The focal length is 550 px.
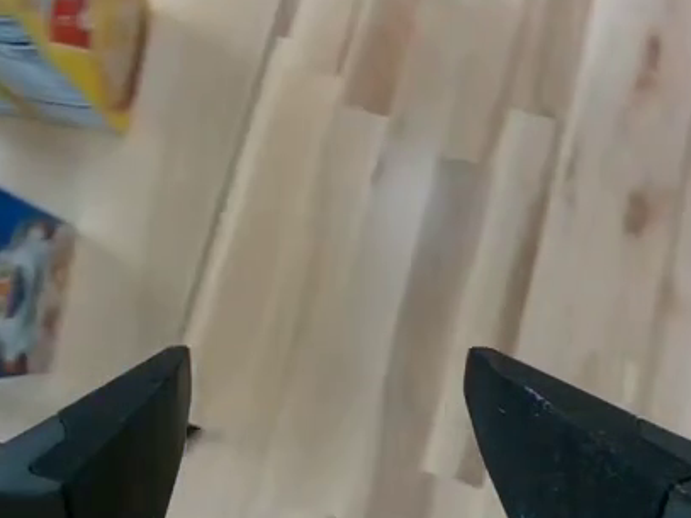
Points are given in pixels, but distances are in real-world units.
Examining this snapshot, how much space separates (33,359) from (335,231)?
0.781ft

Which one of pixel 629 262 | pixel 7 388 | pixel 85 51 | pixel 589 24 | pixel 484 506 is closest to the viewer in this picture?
pixel 85 51

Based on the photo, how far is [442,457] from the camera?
1.297 feet

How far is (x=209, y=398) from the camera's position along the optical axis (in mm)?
391

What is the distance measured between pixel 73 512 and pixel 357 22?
1.466 ft

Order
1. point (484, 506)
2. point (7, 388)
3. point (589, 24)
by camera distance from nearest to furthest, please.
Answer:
point (7, 388)
point (484, 506)
point (589, 24)

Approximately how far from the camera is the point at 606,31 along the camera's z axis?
457 millimetres

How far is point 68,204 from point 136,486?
0.223 m

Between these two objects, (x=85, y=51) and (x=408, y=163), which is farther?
(x=408, y=163)

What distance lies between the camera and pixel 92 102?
0.753 ft

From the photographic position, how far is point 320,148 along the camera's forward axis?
42.7 centimetres

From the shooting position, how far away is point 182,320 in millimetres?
256

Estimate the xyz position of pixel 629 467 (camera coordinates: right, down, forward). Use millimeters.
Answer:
(32, 24, 66)

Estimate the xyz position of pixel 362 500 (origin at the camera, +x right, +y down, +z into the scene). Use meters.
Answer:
(0.011, 0.171, 0.387)

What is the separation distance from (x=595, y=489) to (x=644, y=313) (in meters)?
0.395

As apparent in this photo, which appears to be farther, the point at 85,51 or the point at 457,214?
the point at 457,214

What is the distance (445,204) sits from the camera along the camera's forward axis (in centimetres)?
42.6

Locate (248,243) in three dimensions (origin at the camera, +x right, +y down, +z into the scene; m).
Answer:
(-0.074, -0.011, 0.412)

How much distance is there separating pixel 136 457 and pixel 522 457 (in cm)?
5.9

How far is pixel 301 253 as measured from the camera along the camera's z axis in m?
0.413

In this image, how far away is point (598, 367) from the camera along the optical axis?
0.413 meters

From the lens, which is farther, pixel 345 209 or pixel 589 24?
pixel 589 24

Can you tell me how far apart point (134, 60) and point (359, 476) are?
304 millimetres
